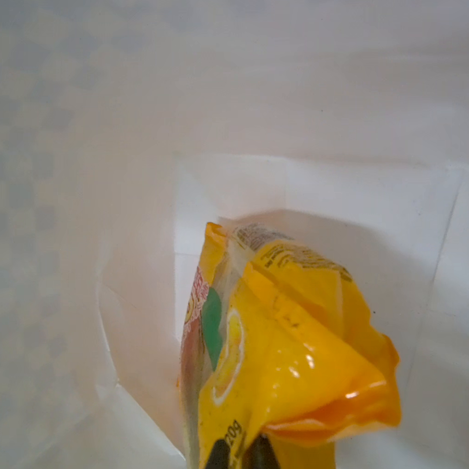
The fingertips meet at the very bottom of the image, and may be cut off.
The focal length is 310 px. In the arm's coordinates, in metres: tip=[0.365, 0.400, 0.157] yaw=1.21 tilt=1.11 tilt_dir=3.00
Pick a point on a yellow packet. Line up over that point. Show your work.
Yellow packet: at (289, 364)
Going straight down, the gripper lands at: (246, 448)
Offset right in the image ≈ 0.021 m
Offset up in the image ≈ 0.015 m
Image right, in the arm's axes = (cos(yaw), sin(yaw)) = (cos(1.21), sin(1.21)) = (0.353, 0.936)
Image up, in the arm's axes = (-sin(yaw), cos(yaw)) = (-0.936, 0.353)
Move = offset right · image right + offset up · image up = 0.021 · (0.353, 0.936) + 0.015 · (-0.936, 0.353) = (-0.007, 0.025) m
Goal = tip + move = (0.365, 0.400) + (-0.007, 0.025) = (0.358, 0.425) m
Length of the move = √((-0.007)² + 0.025²) = 0.026 m
Already lined up (within 0.02 m)? 0.026 ≥ 0.02, so no
